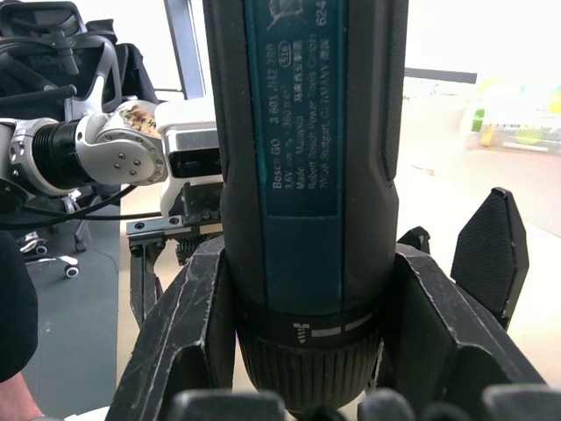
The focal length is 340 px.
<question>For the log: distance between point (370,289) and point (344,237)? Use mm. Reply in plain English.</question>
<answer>As the crow flies, point (370,289) to point (344,237) is 15mm.</answer>
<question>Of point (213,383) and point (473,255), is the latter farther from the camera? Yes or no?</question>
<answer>yes</answer>
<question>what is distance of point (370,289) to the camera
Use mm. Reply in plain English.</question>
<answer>As far as I can tell, point (370,289) is 71mm from the camera.</answer>
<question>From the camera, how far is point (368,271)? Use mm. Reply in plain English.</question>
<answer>In camera coordinates, point (368,271) has a depth of 68mm.</answer>
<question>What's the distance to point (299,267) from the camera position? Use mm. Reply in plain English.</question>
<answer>From the viewpoint of this photo, point (299,267) is 66mm away.</answer>
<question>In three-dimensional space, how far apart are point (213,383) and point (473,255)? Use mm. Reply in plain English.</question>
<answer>The distance of point (213,383) from point (473,255) is about 116mm.</answer>
